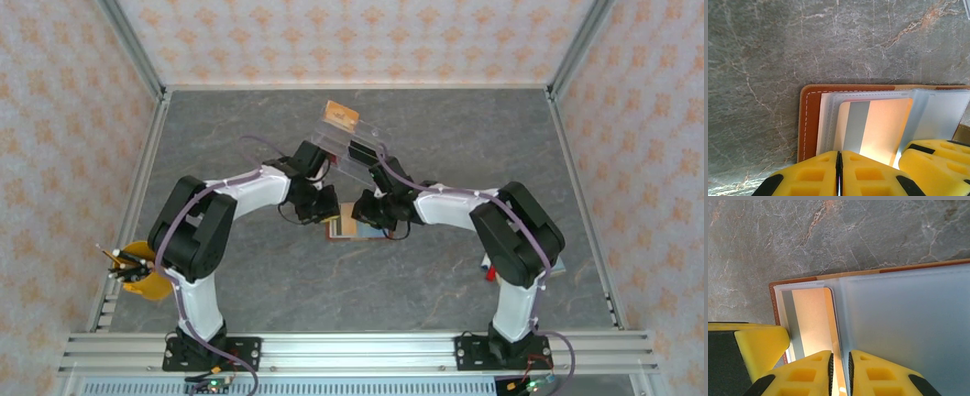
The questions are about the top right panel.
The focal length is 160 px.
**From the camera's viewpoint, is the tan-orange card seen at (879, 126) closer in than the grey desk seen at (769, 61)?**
no

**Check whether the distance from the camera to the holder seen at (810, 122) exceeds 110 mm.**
no

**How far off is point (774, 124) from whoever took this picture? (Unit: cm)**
~7.9 cm

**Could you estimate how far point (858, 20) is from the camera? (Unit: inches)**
~3.0 in

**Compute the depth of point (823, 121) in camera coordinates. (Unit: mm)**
~83 mm

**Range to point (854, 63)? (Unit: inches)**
~3.4 in

